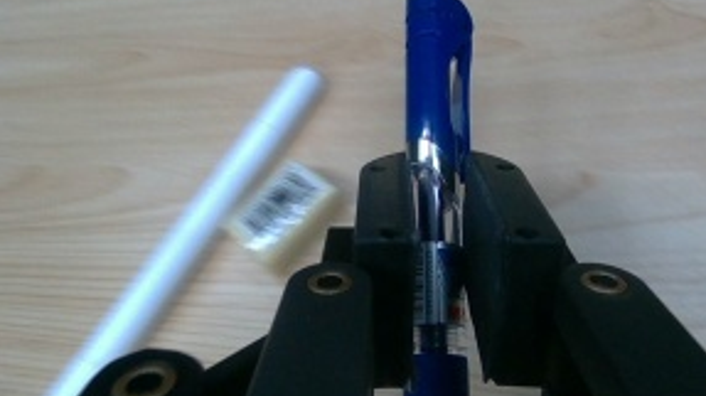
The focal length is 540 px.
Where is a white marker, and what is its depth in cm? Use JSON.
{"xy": [124, 328], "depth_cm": 15.8}
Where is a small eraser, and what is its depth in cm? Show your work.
Location: (281, 220)
Opposite edges: (254, 249), (323, 180)
Size in pixels = √((323 - 254)² + (249 - 180)²) = 98 px
True size ≈ 3.0 cm
Depth = focal length × true size / size in pixels = 540 × 3.0 / 98 = 16.5 cm
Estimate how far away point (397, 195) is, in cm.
9.1
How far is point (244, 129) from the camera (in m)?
0.204
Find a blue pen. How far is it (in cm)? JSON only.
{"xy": [439, 25], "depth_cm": 13.6}
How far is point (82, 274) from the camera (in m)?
0.184
